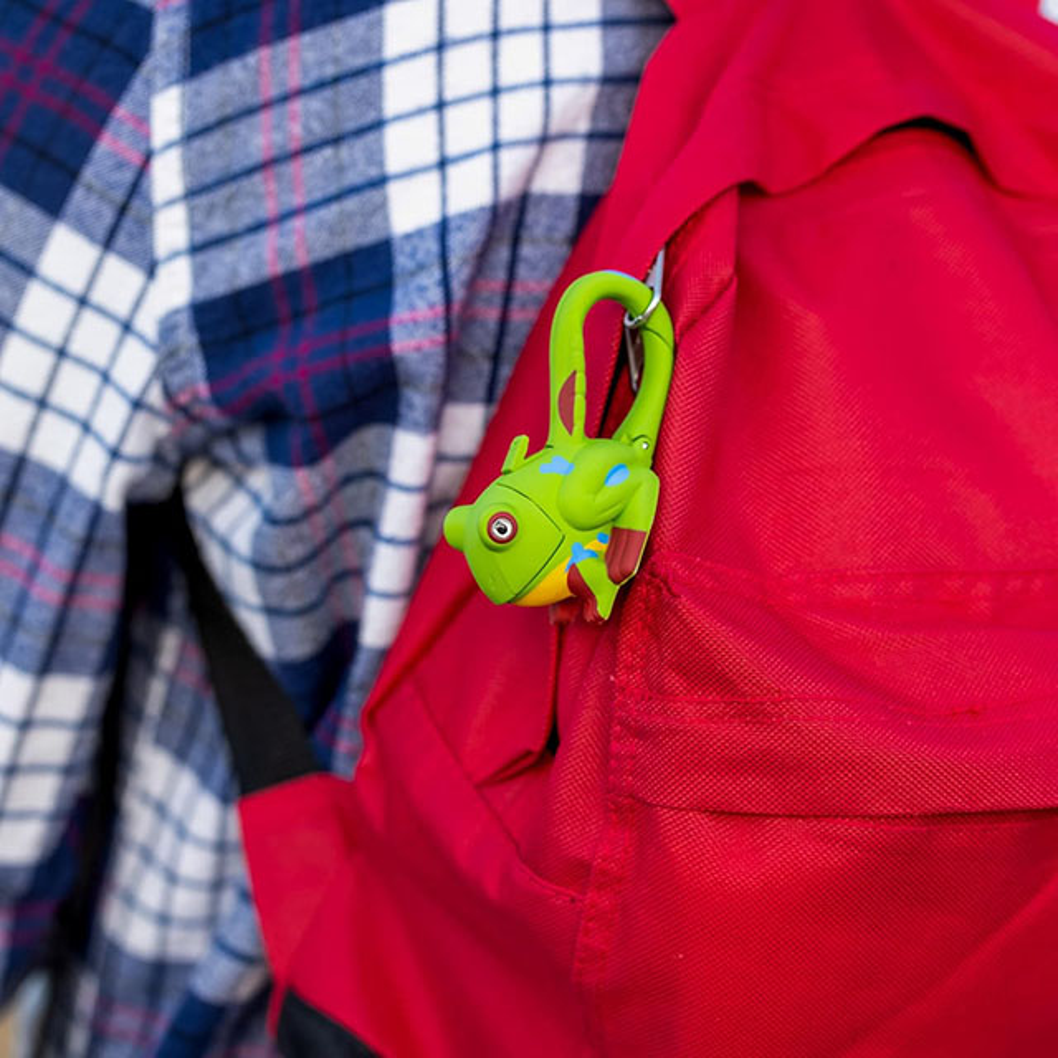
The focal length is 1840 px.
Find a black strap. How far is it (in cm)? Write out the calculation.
Position in the image: (240, 678)
Endpoints: (167, 503), (283, 781)
Apparent span = √((283 − 167)² + (781 − 503)²) = 301 px
Actual span ≈ 10.0 cm
Distance from the camera = focal length × actual span ÷ apparent span = 1840 × 10.0 ÷ 301 = 61.1 cm
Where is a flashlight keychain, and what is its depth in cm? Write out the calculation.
Position in the image: (577, 473)
Endpoints: (528, 605), (663, 252)
Apparent span = √((663 − 528)² + (605 − 252)²) = 378 px
Actual span ≈ 9.3 cm
Distance from the camera = focal length × actual span ÷ apparent span = 1840 × 9.3 ÷ 378 = 45.3 cm
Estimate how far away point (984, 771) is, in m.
0.453
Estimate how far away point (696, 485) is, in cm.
46.5
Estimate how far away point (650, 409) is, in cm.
46.5
